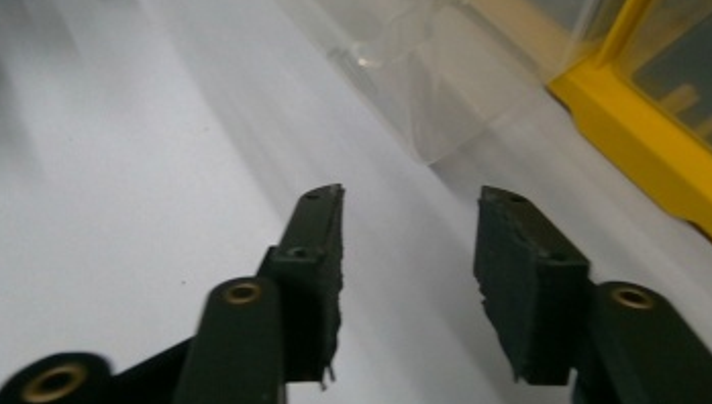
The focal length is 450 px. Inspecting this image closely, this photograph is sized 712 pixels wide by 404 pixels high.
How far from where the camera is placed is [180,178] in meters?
0.20

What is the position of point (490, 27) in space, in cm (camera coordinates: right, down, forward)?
(3.6, -4.6, 11.5)

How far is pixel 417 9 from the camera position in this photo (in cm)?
9.1

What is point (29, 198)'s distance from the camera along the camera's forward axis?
0.693ft

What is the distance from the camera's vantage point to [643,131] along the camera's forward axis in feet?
0.52

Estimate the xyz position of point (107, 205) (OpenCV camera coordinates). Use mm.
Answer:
(-113, 1, 204)

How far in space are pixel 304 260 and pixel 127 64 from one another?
0.21 meters

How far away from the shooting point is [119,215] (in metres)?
0.20

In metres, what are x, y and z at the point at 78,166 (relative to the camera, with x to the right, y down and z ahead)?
(-0.133, -0.017, 0.215)

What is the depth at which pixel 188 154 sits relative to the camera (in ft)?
0.69

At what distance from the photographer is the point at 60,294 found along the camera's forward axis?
191mm

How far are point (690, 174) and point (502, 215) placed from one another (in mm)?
109

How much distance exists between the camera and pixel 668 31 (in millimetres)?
139

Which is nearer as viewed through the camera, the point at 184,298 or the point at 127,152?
the point at 184,298

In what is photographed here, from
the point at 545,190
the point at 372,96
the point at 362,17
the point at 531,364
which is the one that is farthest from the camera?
the point at 362,17

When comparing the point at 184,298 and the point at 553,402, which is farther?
the point at 184,298

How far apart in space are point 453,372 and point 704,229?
0.364 ft

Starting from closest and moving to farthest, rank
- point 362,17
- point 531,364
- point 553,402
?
point 531,364, point 553,402, point 362,17

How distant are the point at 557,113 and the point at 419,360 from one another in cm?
12.1

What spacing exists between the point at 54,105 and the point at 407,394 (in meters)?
0.22

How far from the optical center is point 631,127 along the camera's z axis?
16.0 centimetres

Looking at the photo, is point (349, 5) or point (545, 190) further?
point (349, 5)

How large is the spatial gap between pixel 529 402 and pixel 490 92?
10.8 centimetres
